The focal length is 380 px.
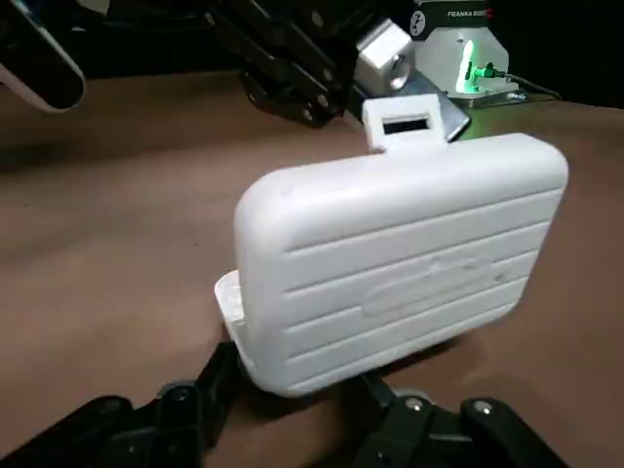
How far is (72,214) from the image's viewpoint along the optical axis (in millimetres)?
298

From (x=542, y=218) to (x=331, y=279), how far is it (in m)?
0.070

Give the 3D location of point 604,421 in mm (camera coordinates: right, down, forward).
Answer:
(107, 67, 138)

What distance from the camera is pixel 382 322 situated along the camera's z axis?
0.355ft

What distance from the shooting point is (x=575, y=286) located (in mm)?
209

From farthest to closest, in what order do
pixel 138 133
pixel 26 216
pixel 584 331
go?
pixel 138 133 → pixel 26 216 → pixel 584 331

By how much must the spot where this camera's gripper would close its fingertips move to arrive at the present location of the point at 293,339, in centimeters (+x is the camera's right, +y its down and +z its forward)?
(0.3, -2.5, -5.8)

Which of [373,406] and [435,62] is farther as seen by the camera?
[435,62]

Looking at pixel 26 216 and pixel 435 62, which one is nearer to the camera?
pixel 26 216

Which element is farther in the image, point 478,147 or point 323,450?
point 323,450

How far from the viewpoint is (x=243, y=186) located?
340mm

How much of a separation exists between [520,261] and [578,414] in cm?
7.1

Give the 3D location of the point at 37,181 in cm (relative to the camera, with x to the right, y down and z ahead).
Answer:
(-26.6, -5.5, 36.0)

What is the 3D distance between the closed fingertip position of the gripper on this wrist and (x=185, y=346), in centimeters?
5.5

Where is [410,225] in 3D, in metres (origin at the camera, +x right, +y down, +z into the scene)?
(0.024, -0.003, 0.092)

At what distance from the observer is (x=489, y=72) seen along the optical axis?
0.618m

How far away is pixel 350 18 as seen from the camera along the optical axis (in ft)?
0.434

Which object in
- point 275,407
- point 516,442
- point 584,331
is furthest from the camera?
point 584,331

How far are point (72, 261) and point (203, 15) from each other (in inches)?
6.65

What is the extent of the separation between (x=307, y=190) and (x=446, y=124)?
71 millimetres

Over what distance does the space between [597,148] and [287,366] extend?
47.1 centimetres

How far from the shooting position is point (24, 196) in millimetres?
331

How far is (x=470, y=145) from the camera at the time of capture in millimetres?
106

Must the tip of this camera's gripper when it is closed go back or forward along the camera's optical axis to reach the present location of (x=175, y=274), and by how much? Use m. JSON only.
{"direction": "forward", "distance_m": 0.069}

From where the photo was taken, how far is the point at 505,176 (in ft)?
0.325

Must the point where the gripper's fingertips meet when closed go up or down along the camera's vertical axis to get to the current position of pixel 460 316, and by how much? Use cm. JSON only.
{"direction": "up", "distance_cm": 2.6}
